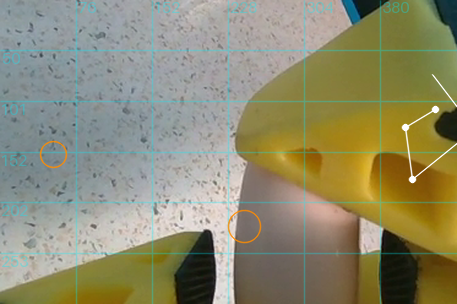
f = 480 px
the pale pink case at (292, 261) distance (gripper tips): 0.9 inches
